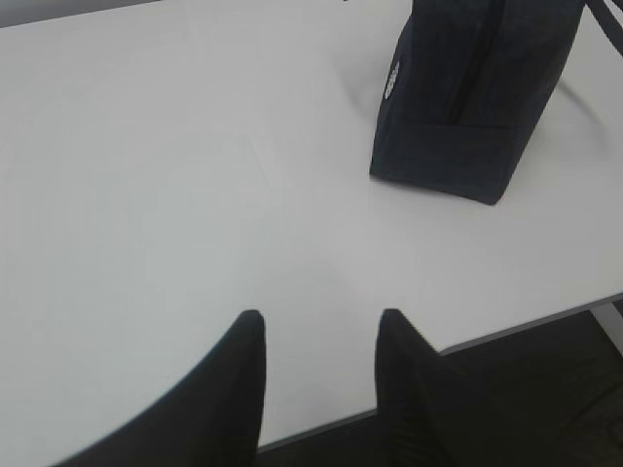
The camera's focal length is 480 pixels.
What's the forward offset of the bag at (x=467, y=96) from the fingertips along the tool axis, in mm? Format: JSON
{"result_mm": 251}
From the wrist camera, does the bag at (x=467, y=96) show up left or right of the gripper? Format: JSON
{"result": "right"}
